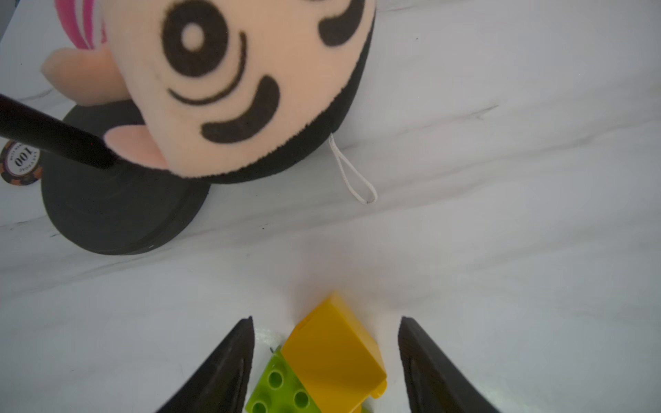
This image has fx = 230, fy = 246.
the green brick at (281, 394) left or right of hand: Left.
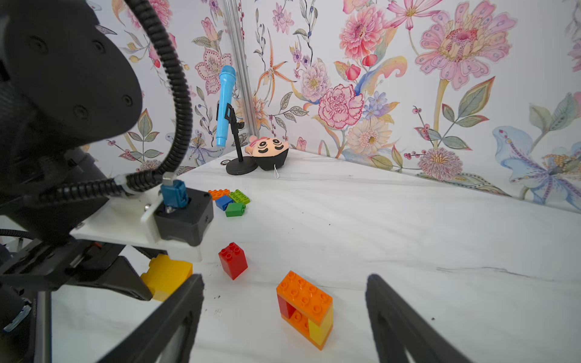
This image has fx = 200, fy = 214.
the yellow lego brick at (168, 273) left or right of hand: Left.
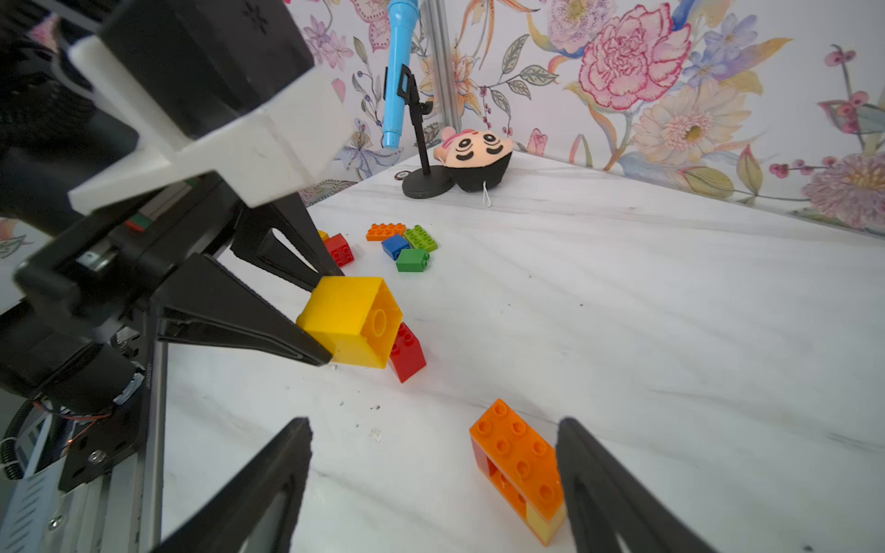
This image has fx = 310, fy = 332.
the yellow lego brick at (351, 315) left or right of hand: Left.
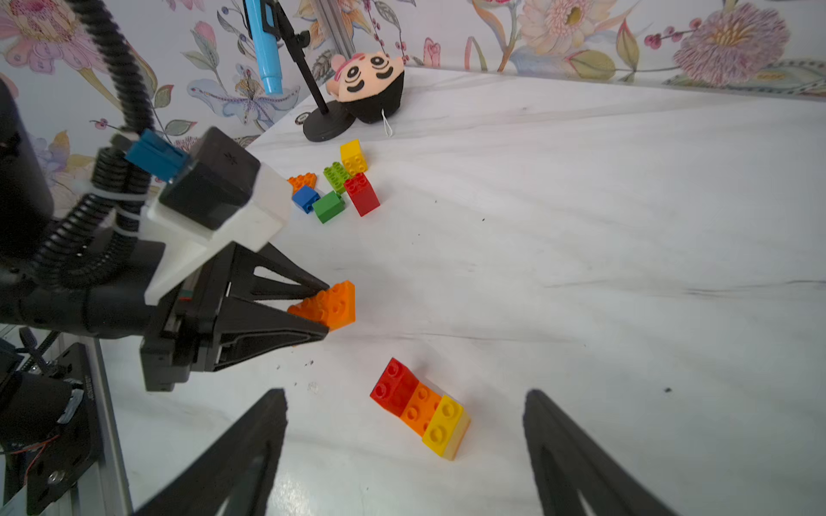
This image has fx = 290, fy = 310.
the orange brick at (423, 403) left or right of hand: Right.
